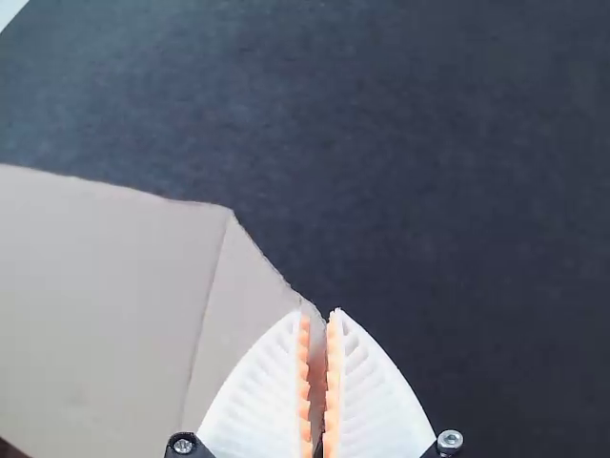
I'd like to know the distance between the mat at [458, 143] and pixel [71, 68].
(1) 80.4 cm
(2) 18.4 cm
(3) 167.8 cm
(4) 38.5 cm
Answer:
(4)
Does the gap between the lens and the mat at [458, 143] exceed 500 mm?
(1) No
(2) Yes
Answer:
(1)
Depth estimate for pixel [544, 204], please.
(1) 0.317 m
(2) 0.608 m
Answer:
(1)
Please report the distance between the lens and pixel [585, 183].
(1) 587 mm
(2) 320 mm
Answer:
(2)
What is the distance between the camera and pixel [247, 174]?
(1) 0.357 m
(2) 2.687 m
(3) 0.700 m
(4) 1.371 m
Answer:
(1)
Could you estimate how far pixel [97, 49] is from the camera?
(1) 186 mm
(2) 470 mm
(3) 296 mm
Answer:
(2)
